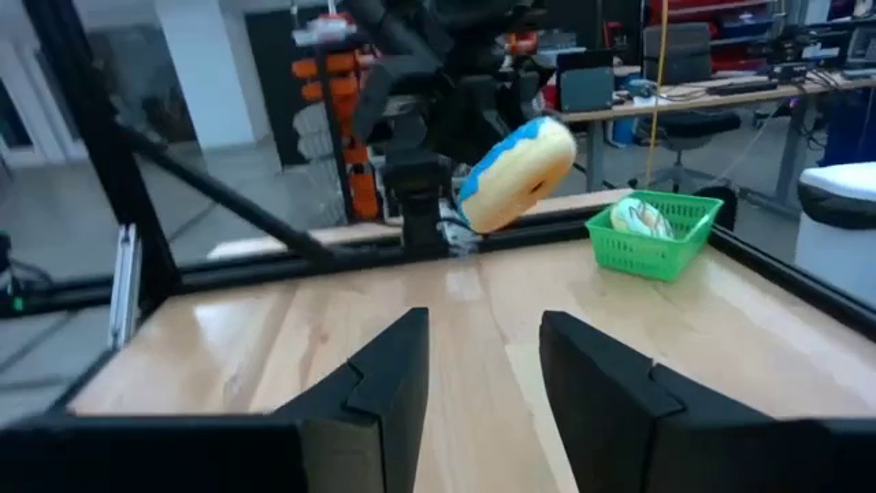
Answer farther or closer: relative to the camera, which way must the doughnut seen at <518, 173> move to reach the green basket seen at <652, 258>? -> Farther.
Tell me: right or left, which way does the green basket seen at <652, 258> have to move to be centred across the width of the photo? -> Left.
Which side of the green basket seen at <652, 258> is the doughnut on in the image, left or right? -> Left.
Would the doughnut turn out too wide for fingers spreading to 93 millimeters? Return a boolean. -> False
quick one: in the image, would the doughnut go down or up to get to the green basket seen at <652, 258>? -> Down.
